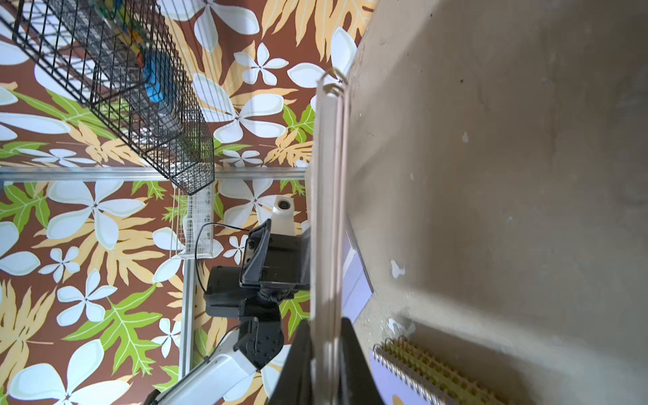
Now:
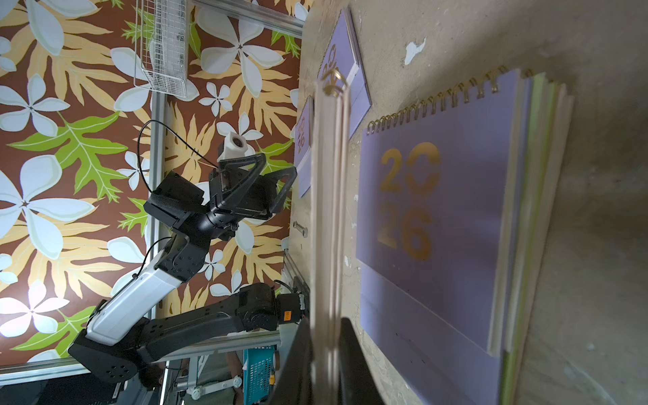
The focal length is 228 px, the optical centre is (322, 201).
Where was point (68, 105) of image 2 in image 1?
[115, 289]
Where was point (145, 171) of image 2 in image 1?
[176, 335]
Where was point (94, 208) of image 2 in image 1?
[129, 386]
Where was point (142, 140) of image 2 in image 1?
[174, 304]
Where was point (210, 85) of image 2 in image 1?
[232, 239]
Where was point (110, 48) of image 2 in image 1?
[152, 231]
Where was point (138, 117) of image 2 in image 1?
[172, 283]
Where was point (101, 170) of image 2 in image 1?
[137, 343]
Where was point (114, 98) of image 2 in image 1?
[153, 272]
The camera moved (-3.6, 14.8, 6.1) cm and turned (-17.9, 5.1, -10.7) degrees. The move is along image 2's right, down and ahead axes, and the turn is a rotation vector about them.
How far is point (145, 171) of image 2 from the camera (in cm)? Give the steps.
Match in image 1: (176, 335)
Lens distortion: small, but non-square pixels can throw off triangulation
Depth ≈ 67.6 cm
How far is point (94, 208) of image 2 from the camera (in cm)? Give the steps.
Match in image 1: (129, 386)
Lens distortion: small, but non-square pixels can throw off triangulation
Depth ≈ 64.3 cm
